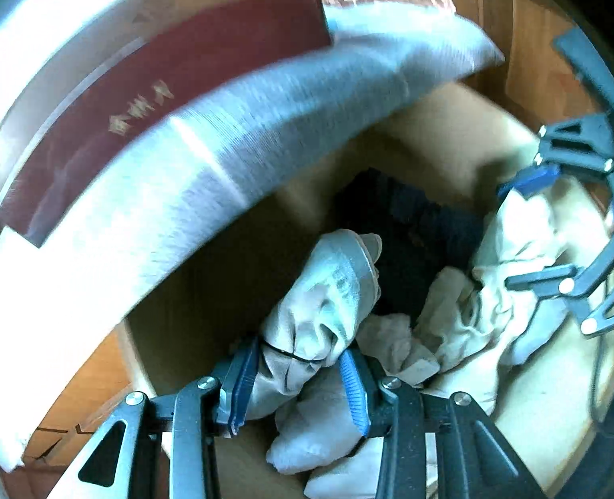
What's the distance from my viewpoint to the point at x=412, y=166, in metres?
I'd estimate 0.315 metres.
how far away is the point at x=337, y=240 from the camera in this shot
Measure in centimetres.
Around 10.4 centimetres.
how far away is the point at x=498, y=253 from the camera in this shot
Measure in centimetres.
That's 17.7 centimetres.
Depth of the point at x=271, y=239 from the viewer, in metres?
Close to 0.304 metres.
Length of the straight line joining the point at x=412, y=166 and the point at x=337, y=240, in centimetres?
I get 27.7 centimetres.
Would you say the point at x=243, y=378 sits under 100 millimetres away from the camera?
Yep.
